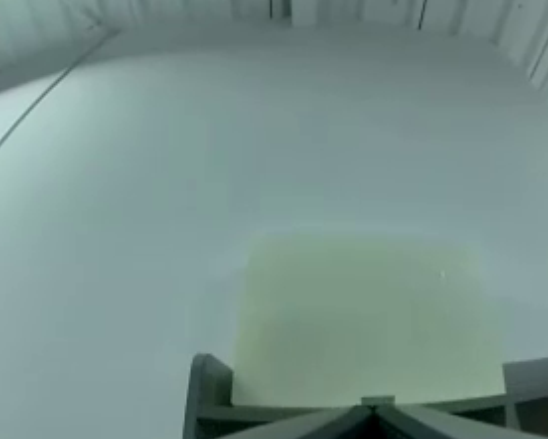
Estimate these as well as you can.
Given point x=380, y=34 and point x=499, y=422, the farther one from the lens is point x=380, y=34.
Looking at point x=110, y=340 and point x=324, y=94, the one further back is point x=324, y=94.
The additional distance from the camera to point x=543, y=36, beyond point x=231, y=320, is 62cm.
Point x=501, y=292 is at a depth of 40cm.
